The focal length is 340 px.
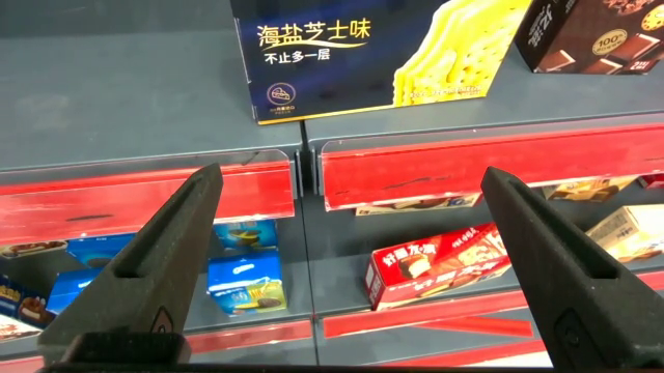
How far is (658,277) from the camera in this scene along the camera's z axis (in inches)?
21.72

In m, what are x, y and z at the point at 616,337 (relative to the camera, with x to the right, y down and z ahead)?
(0.056, 0.030, 0.066)

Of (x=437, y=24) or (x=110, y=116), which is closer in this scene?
(x=437, y=24)

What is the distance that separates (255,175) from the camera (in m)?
0.216

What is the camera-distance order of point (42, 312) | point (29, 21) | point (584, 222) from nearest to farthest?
point (29, 21) → point (42, 312) → point (584, 222)

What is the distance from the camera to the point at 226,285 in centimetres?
44.9

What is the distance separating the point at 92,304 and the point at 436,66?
8.32 inches

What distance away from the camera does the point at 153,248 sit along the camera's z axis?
3.29 inches

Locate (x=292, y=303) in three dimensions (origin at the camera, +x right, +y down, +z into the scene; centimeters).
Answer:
(-6.4, 19.3, 55.7)

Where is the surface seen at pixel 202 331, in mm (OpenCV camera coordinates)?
(-201, 228, 529)

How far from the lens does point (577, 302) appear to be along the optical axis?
0.077 metres

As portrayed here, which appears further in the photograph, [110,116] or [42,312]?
[42,312]

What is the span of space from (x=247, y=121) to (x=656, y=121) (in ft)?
0.951

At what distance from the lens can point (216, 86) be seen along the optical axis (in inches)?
9.70

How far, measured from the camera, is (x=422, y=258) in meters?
0.492

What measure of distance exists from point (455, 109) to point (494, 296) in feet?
1.496

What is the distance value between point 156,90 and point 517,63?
0.275 meters

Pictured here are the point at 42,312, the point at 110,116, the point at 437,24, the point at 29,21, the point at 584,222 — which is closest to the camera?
the point at 437,24

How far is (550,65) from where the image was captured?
25.3cm

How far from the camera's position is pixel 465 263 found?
0.494 meters

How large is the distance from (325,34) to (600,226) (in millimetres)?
573

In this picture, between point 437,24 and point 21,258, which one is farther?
point 21,258

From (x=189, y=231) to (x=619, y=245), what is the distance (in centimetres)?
63.2
